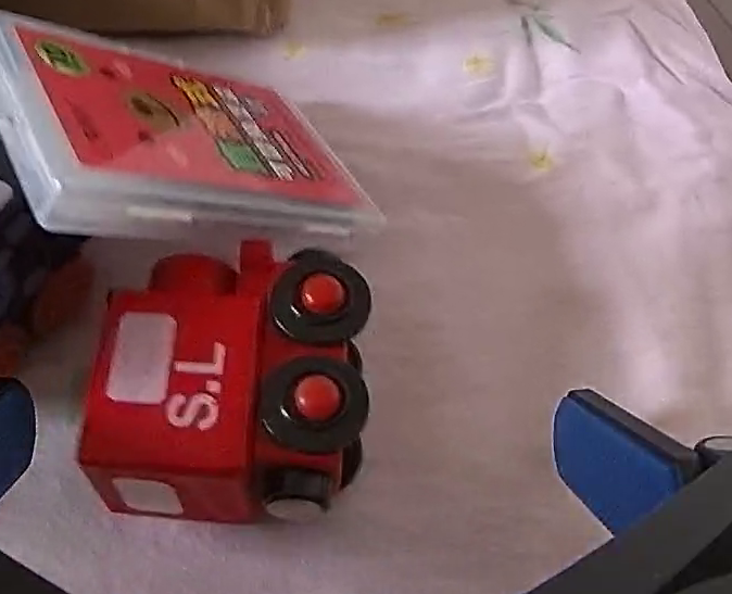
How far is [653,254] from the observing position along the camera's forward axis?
19.4 cm

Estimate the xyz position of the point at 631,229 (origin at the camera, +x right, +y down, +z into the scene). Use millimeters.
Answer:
(68, -16, 198)

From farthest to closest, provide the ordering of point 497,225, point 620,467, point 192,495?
point 497,225 > point 192,495 > point 620,467

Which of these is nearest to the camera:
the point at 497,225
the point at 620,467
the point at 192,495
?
the point at 620,467

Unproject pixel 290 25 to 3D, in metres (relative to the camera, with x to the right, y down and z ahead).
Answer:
(-0.022, -0.081, 0.232)

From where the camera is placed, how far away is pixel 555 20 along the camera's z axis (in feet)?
0.792

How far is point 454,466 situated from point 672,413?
0.052m

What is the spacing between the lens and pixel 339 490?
14.4 cm

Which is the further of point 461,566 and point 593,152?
point 593,152

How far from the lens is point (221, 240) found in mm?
156

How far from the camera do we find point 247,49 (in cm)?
22.4

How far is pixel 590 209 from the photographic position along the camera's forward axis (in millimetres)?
202

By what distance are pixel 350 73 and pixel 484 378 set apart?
0.099m

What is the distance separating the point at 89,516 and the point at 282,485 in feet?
0.138

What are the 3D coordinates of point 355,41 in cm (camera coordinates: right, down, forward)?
(-0.2, -7.5, 23.1)

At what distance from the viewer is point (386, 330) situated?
0.179m

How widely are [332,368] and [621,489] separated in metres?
0.054

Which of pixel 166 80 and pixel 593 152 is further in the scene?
pixel 593 152

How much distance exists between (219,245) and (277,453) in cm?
4.6

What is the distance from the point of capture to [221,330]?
0.143 metres

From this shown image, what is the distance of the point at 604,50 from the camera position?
23.5cm

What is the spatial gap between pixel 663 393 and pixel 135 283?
121 millimetres

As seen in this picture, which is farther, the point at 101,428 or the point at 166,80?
the point at 166,80
